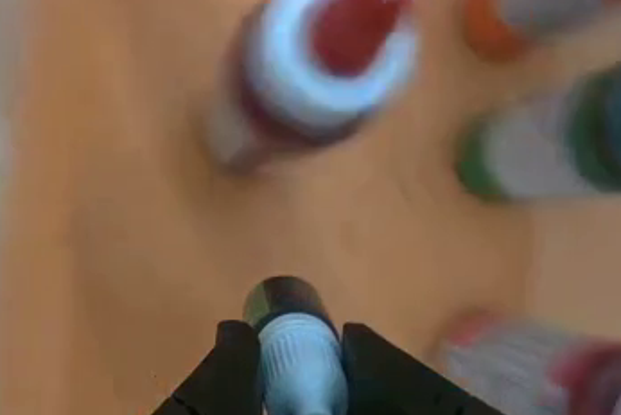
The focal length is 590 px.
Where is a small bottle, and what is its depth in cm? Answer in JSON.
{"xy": [323, 49], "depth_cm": 10.6}
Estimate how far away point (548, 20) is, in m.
0.183
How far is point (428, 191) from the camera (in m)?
0.215
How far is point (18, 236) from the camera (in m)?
0.195
